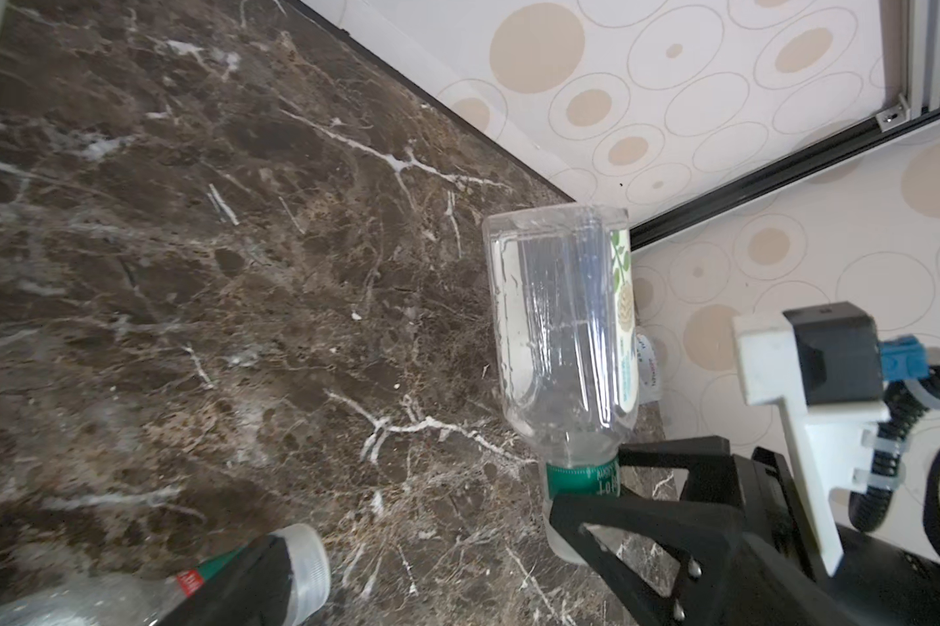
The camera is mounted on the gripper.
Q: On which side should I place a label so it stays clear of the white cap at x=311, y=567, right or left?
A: Right
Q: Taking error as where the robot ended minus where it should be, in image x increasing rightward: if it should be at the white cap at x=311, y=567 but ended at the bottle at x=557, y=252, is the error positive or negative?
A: Positive
